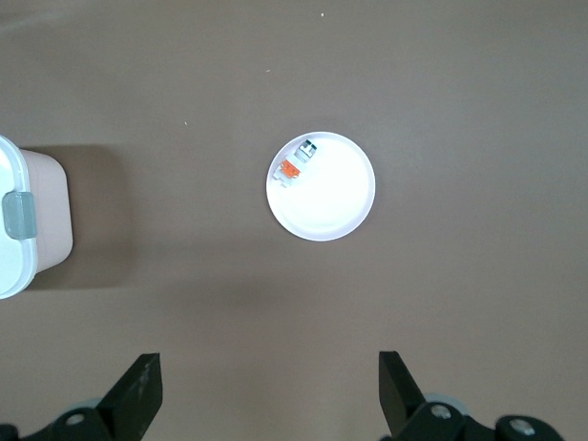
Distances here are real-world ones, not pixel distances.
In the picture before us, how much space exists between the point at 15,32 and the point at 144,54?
0.225m

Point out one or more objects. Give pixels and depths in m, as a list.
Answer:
- box (11, 214): 0.502 m

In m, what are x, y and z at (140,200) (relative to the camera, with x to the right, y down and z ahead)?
(-0.271, -0.035, 0.653)

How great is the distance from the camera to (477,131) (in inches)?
24.58

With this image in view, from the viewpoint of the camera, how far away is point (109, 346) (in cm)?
68.1

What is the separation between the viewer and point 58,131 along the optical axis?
2.118ft

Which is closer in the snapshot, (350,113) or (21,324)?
(350,113)

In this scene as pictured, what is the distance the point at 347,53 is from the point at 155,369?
60.1cm

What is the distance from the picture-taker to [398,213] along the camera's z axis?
0.642 metres

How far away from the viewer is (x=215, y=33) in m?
0.622

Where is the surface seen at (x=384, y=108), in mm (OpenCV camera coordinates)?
(153, -190, 626)

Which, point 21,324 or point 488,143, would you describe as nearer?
point 488,143

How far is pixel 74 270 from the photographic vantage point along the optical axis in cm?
66.9

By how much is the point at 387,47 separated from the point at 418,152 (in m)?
0.183

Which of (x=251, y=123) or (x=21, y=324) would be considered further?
(x=21, y=324)

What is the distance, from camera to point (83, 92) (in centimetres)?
63.8

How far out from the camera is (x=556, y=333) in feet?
2.143

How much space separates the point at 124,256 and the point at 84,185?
0.144 metres
